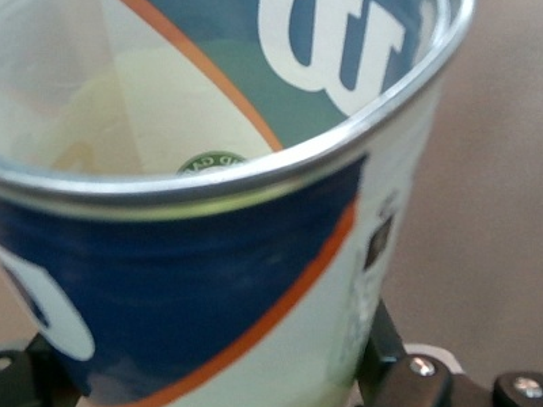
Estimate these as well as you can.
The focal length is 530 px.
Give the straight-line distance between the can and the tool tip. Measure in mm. 106 mm
